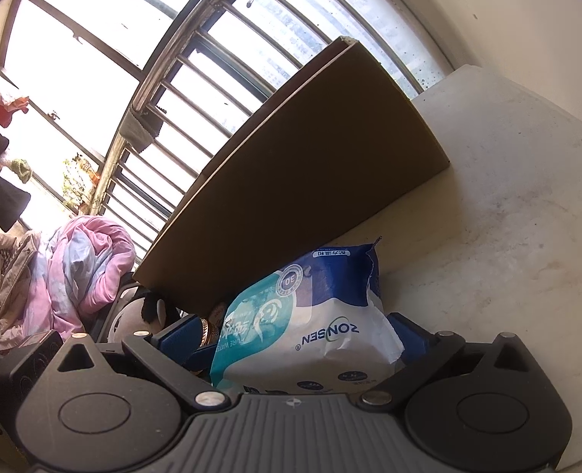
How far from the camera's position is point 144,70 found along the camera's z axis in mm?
818

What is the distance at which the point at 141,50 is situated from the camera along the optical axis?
0.77 meters

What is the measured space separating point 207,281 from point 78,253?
0.45 meters

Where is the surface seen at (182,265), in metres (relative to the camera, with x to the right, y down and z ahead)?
(-0.113, 0.029, 0.275)

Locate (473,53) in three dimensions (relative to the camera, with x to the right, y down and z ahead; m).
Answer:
(0.505, -0.517, 0.526)

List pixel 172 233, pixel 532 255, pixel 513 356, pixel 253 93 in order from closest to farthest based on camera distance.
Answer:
1. pixel 513 356
2. pixel 532 255
3. pixel 172 233
4. pixel 253 93

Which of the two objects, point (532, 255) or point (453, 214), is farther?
point (453, 214)

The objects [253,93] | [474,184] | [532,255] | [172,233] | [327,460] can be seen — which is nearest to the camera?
[327,460]

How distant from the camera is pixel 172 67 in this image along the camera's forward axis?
77.6 cm

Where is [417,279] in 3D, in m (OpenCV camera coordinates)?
(0.075, 0.025, 0.152)

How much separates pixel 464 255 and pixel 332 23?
31.70 inches

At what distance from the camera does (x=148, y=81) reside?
774 mm

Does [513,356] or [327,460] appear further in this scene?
[513,356]

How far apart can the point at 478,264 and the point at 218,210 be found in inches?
7.53

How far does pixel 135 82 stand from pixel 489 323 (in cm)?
124.6

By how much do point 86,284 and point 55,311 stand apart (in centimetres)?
11.8

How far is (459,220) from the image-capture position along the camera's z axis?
0.15m

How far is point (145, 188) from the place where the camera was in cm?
117.3

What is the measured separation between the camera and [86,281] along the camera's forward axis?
516 mm

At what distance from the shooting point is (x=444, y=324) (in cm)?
12.1

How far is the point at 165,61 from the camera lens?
724 mm

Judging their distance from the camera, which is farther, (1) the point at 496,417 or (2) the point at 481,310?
(2) the point at 481,310

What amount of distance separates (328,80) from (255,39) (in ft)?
2.53
